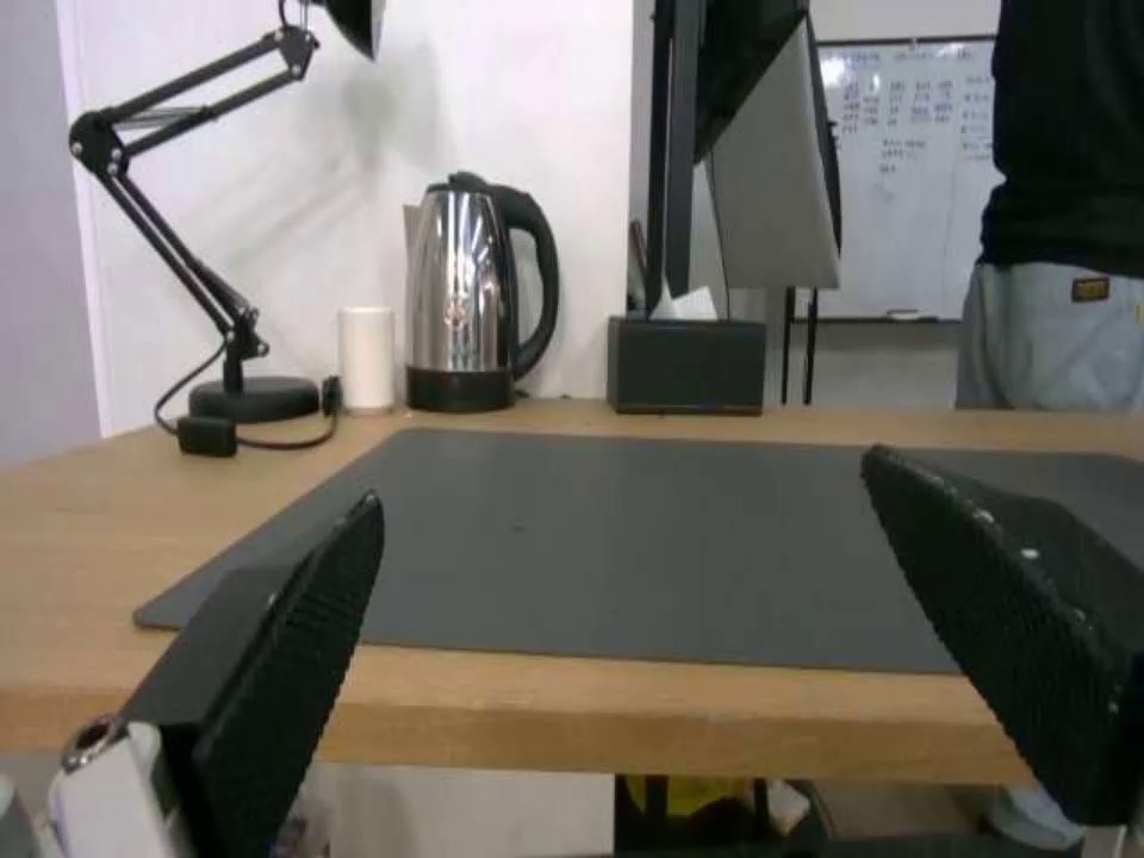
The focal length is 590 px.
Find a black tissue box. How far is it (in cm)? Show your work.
Position in the image: (669, 367)
Opposite edges: (608, 365), (764, 371)
Span in pixels = √((764 − 608)² + (371 − 365)²) = 156 px
Real span ≈ 20.7 cm
Distance from the camera = focal length × real span / span in pixels = 590 × 20.7 / 156 = 78.3 cm
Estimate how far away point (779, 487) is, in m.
0.485
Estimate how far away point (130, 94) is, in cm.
85.8
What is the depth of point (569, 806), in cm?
101.0
